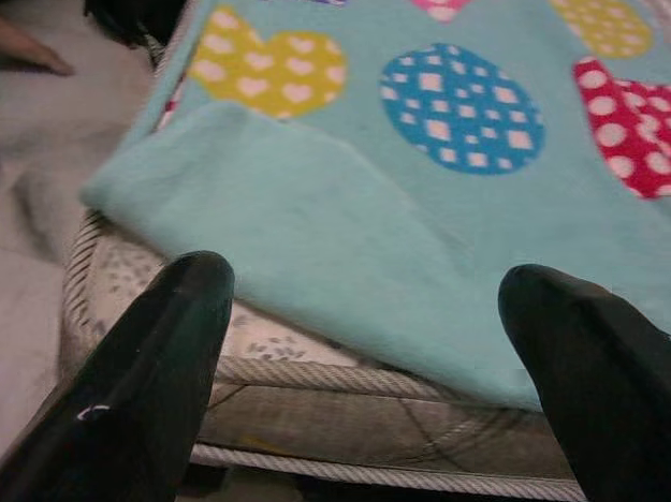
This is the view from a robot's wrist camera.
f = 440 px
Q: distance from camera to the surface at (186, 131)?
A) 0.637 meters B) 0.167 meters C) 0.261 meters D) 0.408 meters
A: C) 0.261 meters
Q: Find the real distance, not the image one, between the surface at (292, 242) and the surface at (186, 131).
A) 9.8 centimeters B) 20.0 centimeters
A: A) 9.8 centimeters
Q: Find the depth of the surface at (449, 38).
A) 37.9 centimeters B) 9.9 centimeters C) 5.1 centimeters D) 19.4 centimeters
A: A) 37.9 centimeters
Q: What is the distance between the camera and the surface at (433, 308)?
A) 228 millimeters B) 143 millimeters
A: A) 228 millimeters
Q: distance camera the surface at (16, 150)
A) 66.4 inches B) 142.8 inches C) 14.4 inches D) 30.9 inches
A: D) 30.9 inches
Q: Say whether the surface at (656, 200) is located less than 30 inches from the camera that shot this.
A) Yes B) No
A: A) Yes
